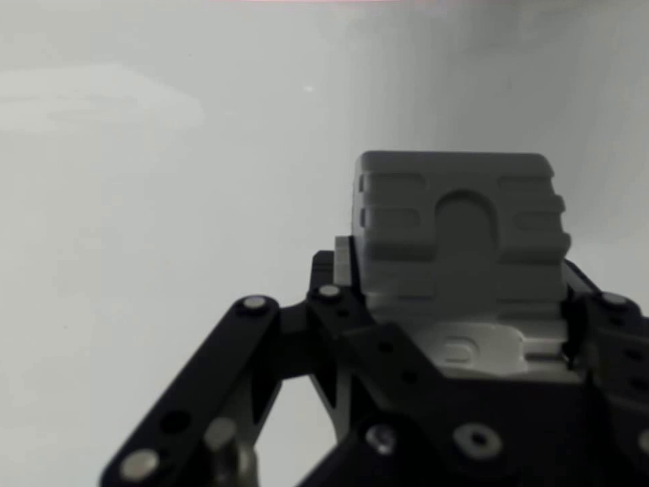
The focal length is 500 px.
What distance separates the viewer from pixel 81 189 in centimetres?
34.3

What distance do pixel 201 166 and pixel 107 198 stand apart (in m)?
0.073

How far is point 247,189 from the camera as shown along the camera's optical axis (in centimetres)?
32.5

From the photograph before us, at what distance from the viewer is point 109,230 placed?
0.345 meters

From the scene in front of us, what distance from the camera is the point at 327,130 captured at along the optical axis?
0.310 meters

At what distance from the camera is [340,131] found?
310 millimetres

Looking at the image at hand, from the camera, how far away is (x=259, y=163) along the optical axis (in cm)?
32.1

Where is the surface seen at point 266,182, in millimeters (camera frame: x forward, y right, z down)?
(324, -38, -40)

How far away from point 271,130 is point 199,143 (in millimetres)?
50

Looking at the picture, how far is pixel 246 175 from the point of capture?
12.73 inches

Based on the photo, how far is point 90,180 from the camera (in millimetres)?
341

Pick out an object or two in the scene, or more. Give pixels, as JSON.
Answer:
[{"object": "grey eraser", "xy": [464, 230]}]

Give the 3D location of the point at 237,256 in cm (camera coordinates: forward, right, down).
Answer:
(33.8, -6.0, 0.9)
